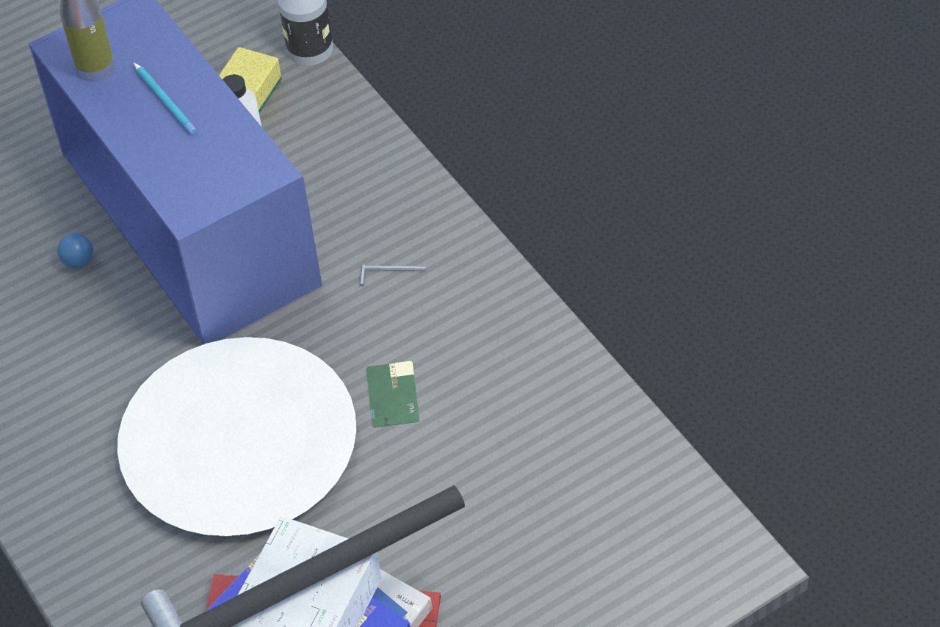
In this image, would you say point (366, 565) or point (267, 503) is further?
point (267, 503)

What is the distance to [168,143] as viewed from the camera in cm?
244.7

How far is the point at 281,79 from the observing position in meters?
2.773

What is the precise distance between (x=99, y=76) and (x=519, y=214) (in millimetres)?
1339

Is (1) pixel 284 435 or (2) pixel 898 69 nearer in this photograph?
(1) pixel 284 435

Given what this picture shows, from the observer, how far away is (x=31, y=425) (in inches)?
96.87

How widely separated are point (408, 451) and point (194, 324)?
315 millimetres

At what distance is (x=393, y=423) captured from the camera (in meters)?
2.434

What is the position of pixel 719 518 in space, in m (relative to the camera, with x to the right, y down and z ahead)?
(0.271, 0.223, 2.336)

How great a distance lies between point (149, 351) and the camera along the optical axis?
99.07 inches

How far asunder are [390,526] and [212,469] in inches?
13.07

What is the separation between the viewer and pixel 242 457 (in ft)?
7.918

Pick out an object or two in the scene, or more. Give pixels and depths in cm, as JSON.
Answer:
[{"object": "ball", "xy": [75, 250], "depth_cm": 256.7}, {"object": "hex key", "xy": [387, 268], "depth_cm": 256.8}]

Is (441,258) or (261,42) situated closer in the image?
(441,258)

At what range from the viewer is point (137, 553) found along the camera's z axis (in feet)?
7.703

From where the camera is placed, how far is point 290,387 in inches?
97.05

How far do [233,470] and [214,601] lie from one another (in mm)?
170

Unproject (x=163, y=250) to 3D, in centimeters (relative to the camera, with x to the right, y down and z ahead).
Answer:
(-37.1, -7.6, 259.9)
